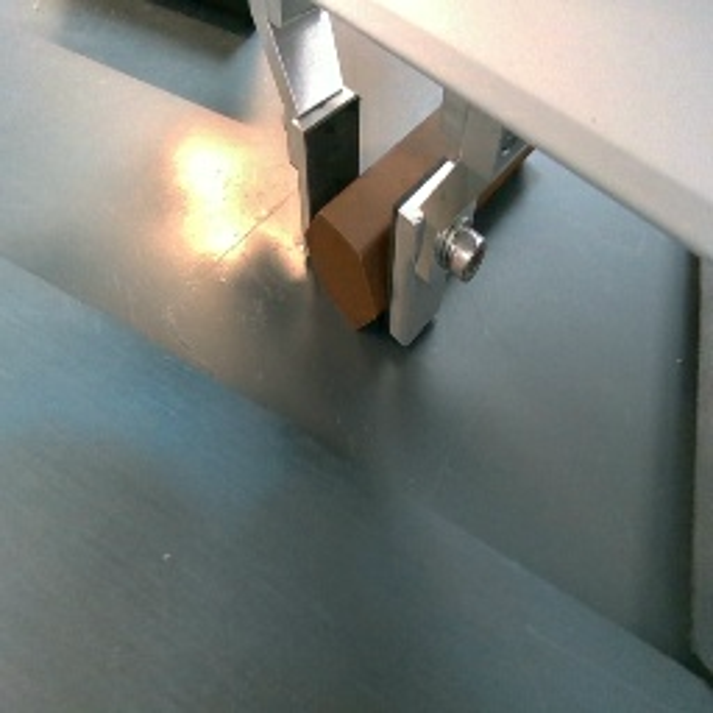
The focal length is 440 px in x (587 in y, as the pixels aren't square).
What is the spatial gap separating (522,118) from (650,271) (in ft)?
0.40

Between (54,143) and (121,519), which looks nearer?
(121,519)

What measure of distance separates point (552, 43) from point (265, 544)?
0.08 meters

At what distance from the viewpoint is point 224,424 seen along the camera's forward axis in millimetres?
108

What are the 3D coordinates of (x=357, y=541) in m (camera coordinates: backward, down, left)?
(-0.091, 0.029, -0.002)

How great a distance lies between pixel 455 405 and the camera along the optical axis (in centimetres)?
13.5

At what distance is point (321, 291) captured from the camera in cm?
15.2

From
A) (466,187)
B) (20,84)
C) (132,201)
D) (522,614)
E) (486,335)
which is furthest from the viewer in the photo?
(20,84)

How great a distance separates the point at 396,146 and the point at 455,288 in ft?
0.14

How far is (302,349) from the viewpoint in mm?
142

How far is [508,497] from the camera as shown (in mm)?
123

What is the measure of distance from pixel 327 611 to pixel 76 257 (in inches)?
5.52

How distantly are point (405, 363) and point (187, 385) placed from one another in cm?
6.6

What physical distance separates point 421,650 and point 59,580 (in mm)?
57

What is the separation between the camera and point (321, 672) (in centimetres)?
6.4

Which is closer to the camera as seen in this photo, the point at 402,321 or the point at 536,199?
the point at 402,321

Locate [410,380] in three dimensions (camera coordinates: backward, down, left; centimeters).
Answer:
(-13.8, 0.6, -2.0)

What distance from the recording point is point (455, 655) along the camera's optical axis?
0.07 meters

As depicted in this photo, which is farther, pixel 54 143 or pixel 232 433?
pixel 54 143

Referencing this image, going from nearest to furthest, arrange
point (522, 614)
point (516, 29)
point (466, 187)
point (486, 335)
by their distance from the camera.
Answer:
point (516, 29) → point (522, 614) → point (466, 187) → point (486, 335)

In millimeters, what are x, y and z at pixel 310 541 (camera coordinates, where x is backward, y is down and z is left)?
(-86, 27, 7)

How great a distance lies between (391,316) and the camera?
0.14 metres

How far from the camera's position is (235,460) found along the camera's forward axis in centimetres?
9.8
